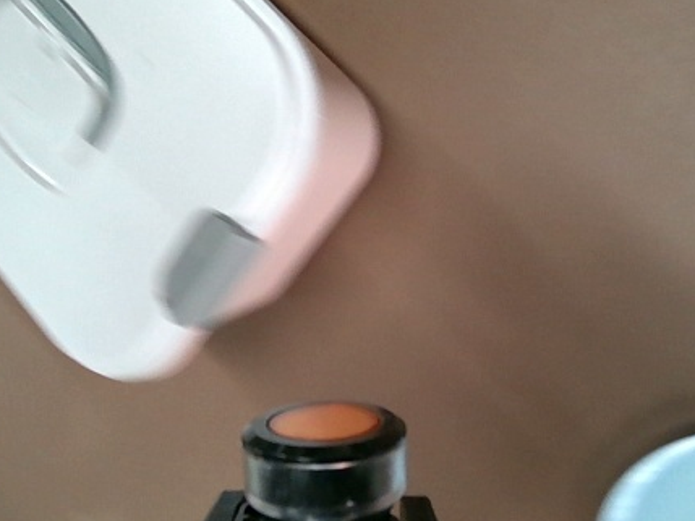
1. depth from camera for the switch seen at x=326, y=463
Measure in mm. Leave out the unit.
121
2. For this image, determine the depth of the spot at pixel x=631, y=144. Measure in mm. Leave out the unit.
365
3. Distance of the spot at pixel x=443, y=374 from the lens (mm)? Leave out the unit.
435
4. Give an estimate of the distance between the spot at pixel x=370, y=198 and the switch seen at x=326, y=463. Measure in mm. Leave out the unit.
337
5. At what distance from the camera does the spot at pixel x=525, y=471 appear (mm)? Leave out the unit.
414
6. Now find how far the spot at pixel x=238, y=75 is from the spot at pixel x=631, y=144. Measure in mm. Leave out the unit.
228
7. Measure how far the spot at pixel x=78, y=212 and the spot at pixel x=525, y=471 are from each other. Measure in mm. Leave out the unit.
325
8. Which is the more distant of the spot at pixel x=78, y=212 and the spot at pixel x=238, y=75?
spot at pixel x=78, y=212
